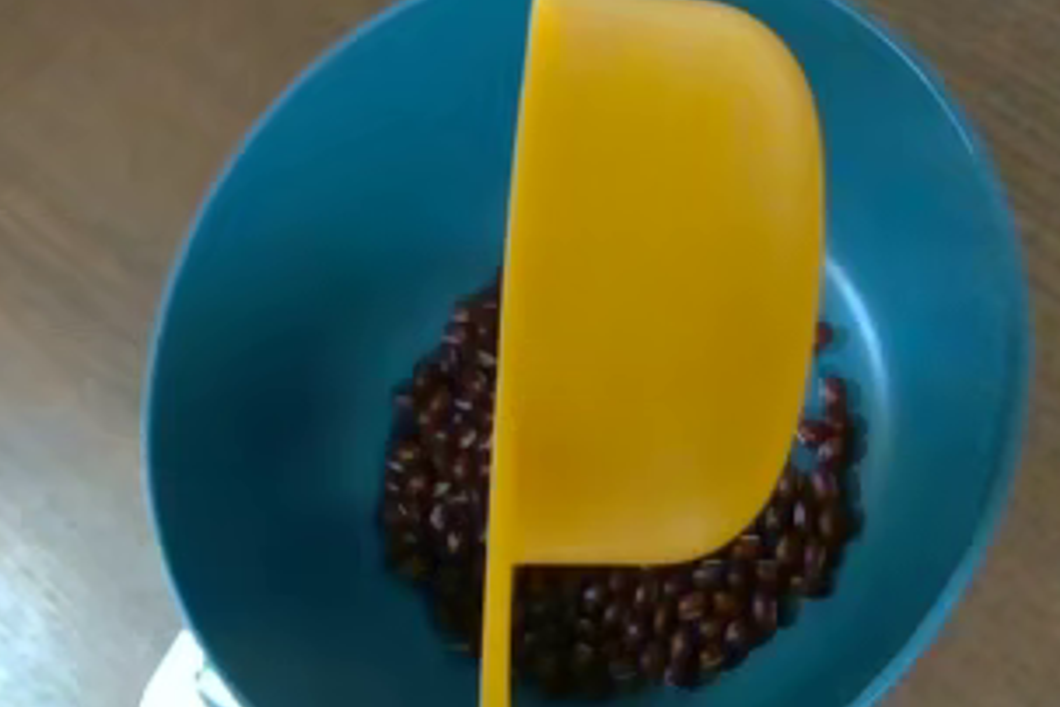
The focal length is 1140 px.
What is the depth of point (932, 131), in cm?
19.5
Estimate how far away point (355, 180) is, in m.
0.262
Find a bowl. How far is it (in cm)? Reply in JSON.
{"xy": [341, 246], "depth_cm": 26.8}
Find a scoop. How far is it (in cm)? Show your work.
Location: (659, 267)
Opposite edges: (495, 411), (788, 435)
Span in the image = √((788 - 495)² + (435 - 411)²) = 294 px
Physical span ≈ 2.9 cm
Distance from the camera = focal length · physical span / span in the image = 1140 · 2.9 / 294 = 11.2 cm
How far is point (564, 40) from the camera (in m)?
0.107
